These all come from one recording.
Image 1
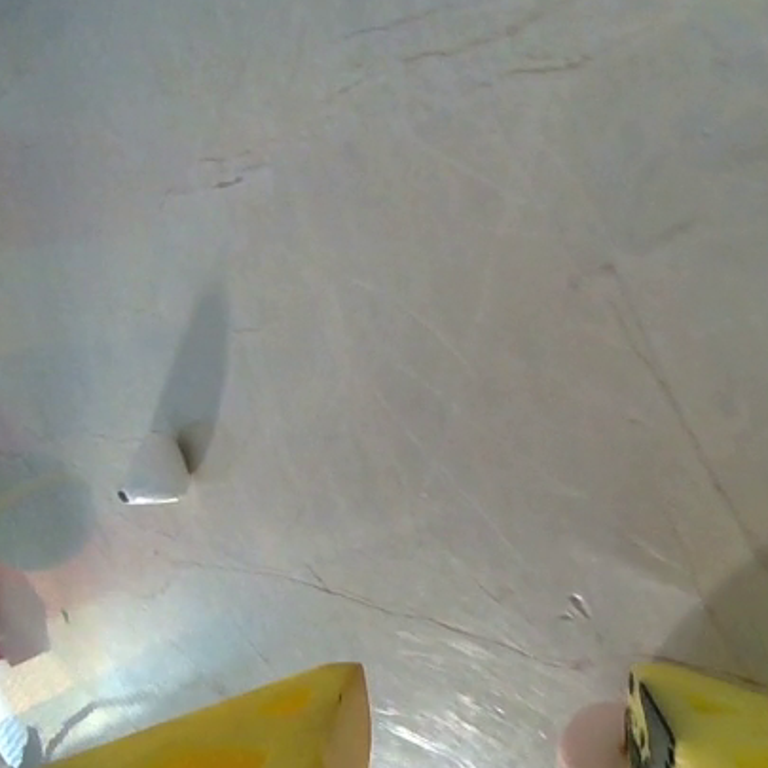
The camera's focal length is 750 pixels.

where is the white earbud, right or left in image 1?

left

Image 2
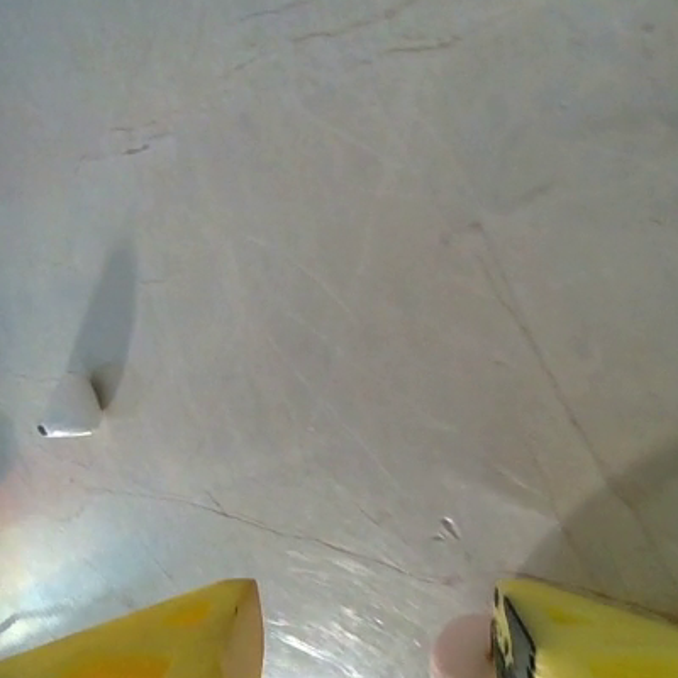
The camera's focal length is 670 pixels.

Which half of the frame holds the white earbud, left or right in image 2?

left

